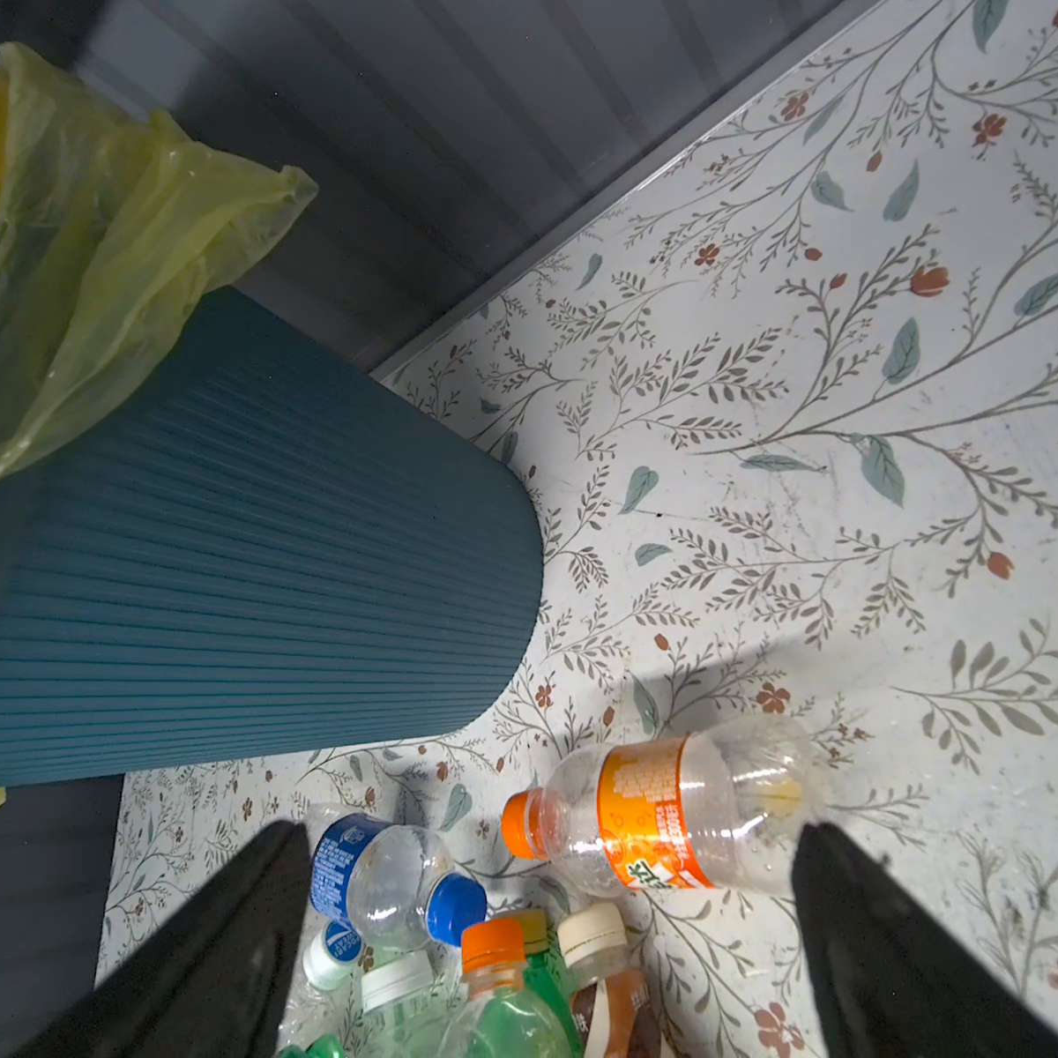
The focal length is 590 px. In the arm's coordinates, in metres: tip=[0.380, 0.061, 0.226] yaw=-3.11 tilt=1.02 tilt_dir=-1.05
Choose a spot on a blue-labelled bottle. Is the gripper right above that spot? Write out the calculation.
Blue-labelled bottle: pixel (378, 880)
Going straight down, the gripper lands at: (849, 802)
Gap right in the image: about -0.253 m
Gap up in the image: about -0.041 m
Image right, in the arm's axes = (cos(yaw), sin(yaw)) = (cos(-3.11), sin(-3.11)) = (-1.000, -0.032)
Image up, in the arm's axes = (-sin(yaw), cos(yaw)) = (0.032, -1.000)
Move = gap right * image right + gap up * image up = -0.253 * (-1.000, -0.032) + (-0.041) * (0.032, -1.000) = (0.252, 0.049) m
Target = tip + move = (0.380, 0.061) + (0.252, 0.049) = (0.632, 0.110) m
Distance to move = sqrt(0.252^2 + 0.049^2) = 0.257 m
Lined up (within 0.02 m)? 0.257 >= 0.02, so no
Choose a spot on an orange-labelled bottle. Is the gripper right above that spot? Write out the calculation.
Orange-labelled bottle: pixel (651, 816)
Going straight down, the gripper lands at: (849, 802)
Gap right in the image: about -0.065 m
Gap up in the image: about -0.004 m
Image right, in the arm's axes = (cos(yaw), sin(yaw)) = (cos(-3.11), sin(-3.11)) = (-1.000, -0.032)
Image up, in the arm's axes = (-sin(yaw), cos(yaw)) = (0.032, -1.000)
Move = gap right * image right + gap up * image up = -0.065 * (-1.000, -0.032) + (-0.004) * (0.032, -1.000) = (0.065, 0.006) m
Target = tip + move = (0.380, 0.061) + (0.065, 0.006) = (0.445, 0.067) m
Distance to move = sqrt(0.065^2 + 0.006^2) = 0.065 m
Lined up (within 0.02 m)? 0.065 >= 0.02, so no
